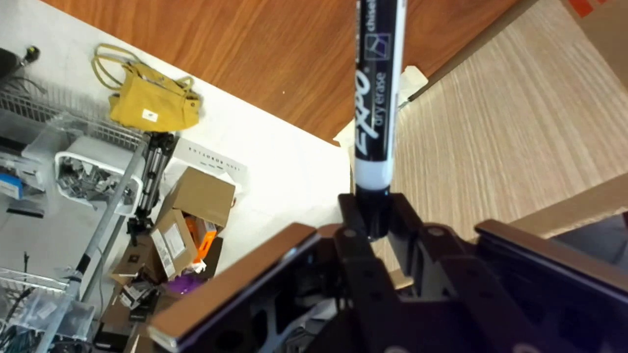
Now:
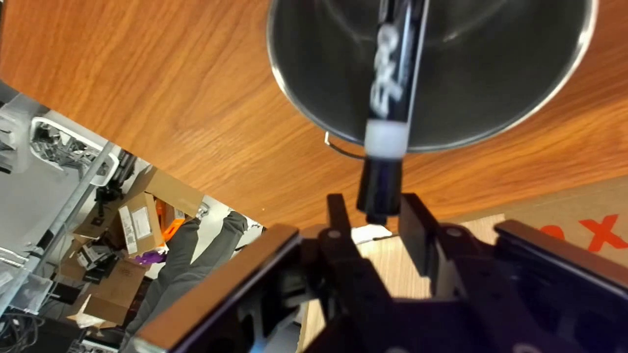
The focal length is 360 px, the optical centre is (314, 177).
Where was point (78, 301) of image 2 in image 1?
[128, 346]
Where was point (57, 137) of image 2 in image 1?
[80, 169]
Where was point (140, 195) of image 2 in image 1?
[168, 213]
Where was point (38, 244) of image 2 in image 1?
[77, 268]
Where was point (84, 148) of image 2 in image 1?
[108, 177]
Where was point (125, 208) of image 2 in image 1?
[157, 231]
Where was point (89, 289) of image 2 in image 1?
[136, 330]
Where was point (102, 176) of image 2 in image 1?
[130, 205]
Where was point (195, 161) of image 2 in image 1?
[201, 28]
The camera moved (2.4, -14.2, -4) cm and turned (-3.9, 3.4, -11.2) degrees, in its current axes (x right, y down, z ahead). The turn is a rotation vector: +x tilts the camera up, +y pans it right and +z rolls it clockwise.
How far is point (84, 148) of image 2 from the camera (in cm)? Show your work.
In image 1: (108, 177)
Lens distortion: small
Without the rotation = (108, 177) rotated by (3.9, -3.4, 11.2) degrees = (84, 108)
Parallax in y = 108 - 148 = -40 px
Pixels from centre = 108 - 177 = -69 px
Depth = (focal length * move down - pixels from centre * move ahead) / parallax = (360 * (-14.2) - (-69) * (-4)) / (-40) = (-5112 - 276) / (-40) = -5388 / (-40) = 134.7 cm
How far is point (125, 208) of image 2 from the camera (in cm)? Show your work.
In image 1: (157, 231)
Lens distortion: small
Without the rotation = (157, 231) rotated by (3.9, -3.4, 11.2) degrees = (126, 173)
Parallax in y = 173 - 208 = -35 px
Pixels from centre = 173 - 177 = -4 px
Depth = (focal length * move down - pixels from centre * move ahead) / parallax = (360 * (-14.2) - (-4) * (-4)) / (-35) = (-5112 - 16) / (-35) = -5128 / (-35) = 146.5 cm
